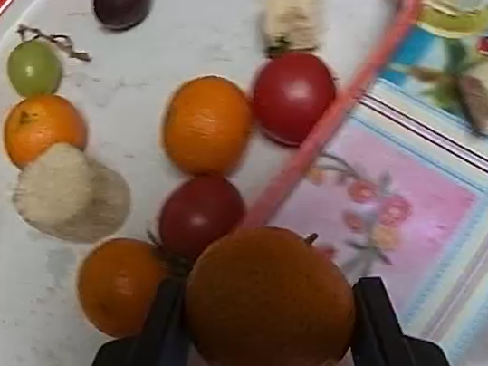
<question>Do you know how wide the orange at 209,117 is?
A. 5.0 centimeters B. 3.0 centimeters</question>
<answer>B.</answer>
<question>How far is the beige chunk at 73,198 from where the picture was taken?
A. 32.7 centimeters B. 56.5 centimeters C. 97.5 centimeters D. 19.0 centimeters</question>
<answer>D.</answer>
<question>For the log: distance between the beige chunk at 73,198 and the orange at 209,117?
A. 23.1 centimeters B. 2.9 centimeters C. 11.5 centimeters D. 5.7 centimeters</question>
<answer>D.</answer>
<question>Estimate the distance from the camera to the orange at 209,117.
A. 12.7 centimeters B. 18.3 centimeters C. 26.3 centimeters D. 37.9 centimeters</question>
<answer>B.</answer>
